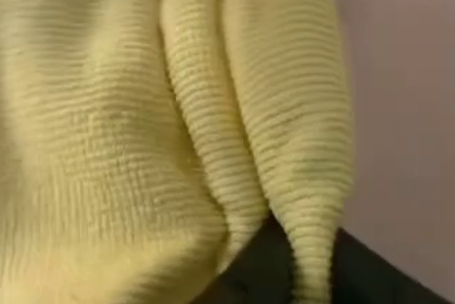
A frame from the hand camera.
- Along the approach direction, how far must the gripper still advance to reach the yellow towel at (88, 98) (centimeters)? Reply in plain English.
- Approximately 0.6 cm.
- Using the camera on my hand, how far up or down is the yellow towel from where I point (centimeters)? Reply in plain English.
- Jog 3.4 cm up.
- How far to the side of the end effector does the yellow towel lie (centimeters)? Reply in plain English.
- Probably 5.2 cm left.
